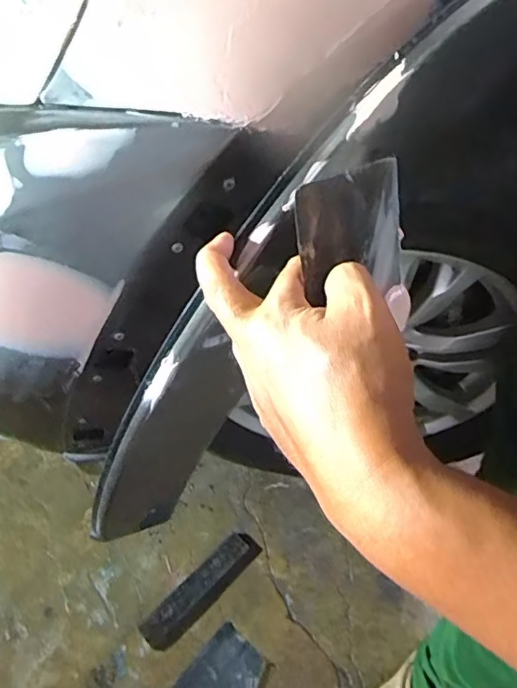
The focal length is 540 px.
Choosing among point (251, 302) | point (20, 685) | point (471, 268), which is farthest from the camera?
point (20, 685)

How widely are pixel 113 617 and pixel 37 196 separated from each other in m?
0.830

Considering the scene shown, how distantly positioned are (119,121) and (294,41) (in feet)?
0.374

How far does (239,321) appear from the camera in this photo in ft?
0.932

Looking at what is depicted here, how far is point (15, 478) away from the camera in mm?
1111

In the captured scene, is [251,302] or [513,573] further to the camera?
[251,302]

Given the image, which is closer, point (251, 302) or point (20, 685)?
point (251, 302)

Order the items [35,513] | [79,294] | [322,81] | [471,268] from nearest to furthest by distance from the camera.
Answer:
[322,81] < [79,294] < [471,268] < [35,513]

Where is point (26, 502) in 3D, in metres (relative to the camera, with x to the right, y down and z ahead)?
(-0.465, 0.317, 1.091)

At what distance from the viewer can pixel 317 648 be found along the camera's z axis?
946 mm

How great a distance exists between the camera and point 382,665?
897 millimetres

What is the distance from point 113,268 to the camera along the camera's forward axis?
0.386 meters

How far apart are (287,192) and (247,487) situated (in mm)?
845

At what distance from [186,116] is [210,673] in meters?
0.907

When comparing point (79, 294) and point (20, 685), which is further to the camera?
point (20, 685)

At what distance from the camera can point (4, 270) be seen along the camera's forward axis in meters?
0.382

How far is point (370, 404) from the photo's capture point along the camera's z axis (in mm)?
224

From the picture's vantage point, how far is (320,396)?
235 millimetres

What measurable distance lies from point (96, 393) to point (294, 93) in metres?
0.309

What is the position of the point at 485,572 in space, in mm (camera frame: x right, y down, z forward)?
(79, 80, 190)

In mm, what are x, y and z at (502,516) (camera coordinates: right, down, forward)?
(89, 63, 199)

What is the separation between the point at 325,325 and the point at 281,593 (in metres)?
0.871

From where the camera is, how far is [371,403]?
0.224 meters
